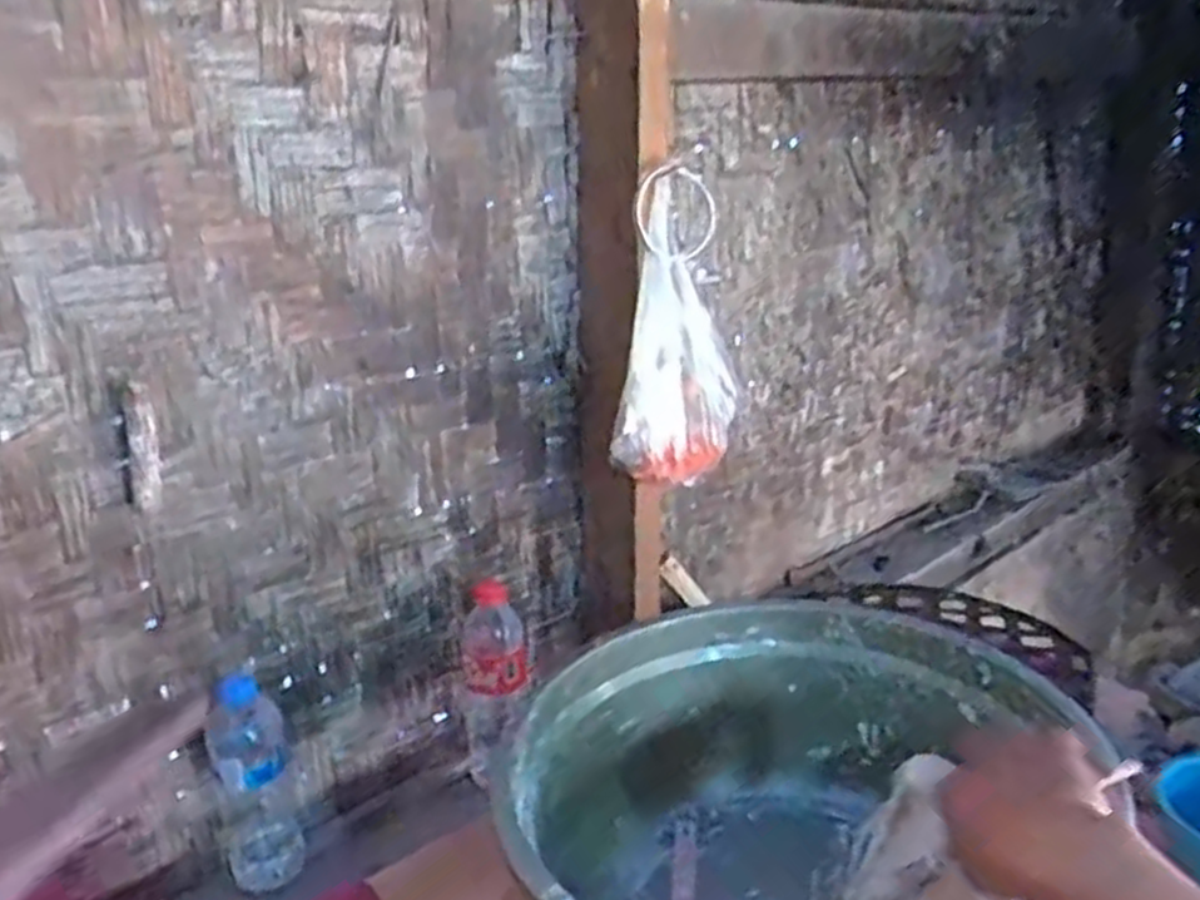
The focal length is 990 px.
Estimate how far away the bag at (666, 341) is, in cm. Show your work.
Endpoints: (698, 174), (668, 484)
Real span ≈ 32.3 cm
Span in the image = √((698 − 668)² + (484 − 174)²) = 311 px
Distance from the camera = focal length × real span ÷ span in the image = 990 × 32.3 ÷ 311 = 102.8 cm
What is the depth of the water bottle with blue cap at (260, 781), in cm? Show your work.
Endpoints: (236, 669), (277, 889)
Real span ≈ 21.2 cm
Span in the image = √((277 − 236)² + (889 − 669)²) = 224 px
Distance from the camera = focal length × real span ÷ span in the image = 990 × 21.2 ÷ 224 = 93.7 cm
